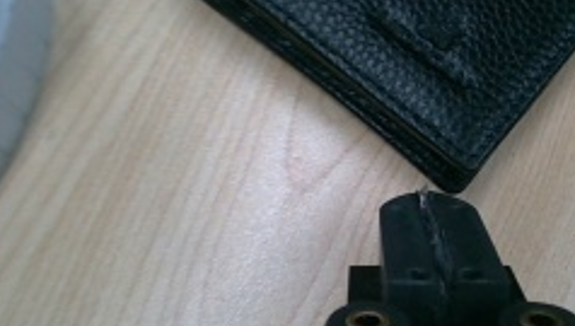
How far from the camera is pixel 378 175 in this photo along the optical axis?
12.4cm

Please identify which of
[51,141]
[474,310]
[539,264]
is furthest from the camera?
[51,141]

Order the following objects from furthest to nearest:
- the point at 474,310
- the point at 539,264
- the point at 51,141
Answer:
the point at 51,141 → the point at 539,264 → the point at 474,310

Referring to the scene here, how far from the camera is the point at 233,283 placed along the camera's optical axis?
0.386 feet

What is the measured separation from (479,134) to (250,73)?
58 millimetres

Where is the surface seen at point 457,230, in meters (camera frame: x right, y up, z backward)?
(0.028, -0.011, -0.084)

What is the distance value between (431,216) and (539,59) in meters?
0.056

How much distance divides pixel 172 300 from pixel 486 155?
76mm

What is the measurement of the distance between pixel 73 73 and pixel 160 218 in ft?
0.143

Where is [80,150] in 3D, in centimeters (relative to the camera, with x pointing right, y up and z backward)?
(-4.7, 0.2, -13.2)

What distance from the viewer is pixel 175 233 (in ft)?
0.403

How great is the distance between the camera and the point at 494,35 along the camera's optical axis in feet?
0.393

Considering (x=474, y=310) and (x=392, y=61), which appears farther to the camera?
(x=392, y=61)

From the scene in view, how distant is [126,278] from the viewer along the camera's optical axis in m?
0.120

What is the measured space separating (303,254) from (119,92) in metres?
0.060

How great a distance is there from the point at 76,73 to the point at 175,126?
0.028m

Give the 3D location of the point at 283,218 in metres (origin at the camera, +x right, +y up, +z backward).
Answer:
(0.000, -0.013, -0.122)

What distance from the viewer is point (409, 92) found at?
115mm

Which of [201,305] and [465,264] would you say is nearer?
[465,264]

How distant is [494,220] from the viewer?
118 millimetres

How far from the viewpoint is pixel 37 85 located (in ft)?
0.451

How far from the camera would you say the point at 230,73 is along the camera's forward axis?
0.447 feet
